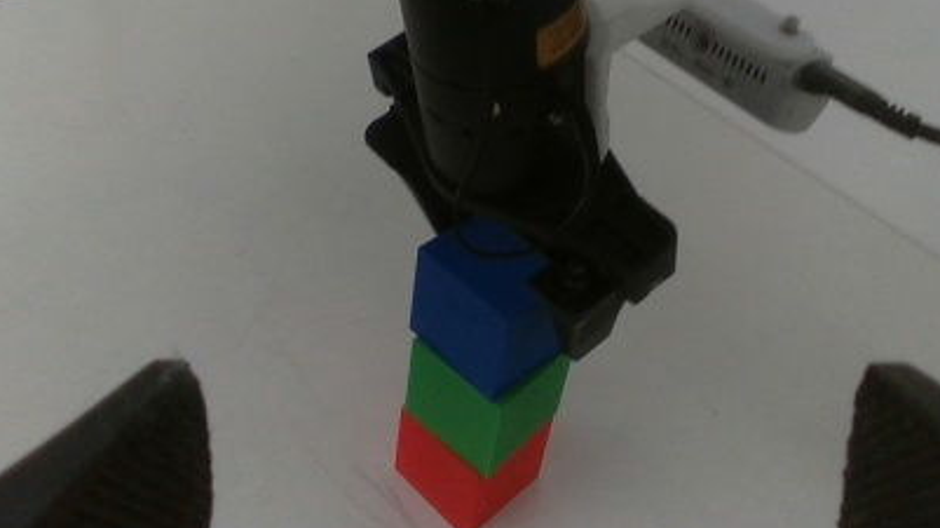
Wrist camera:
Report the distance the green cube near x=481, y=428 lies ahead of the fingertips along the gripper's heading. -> 27.0 centimetres
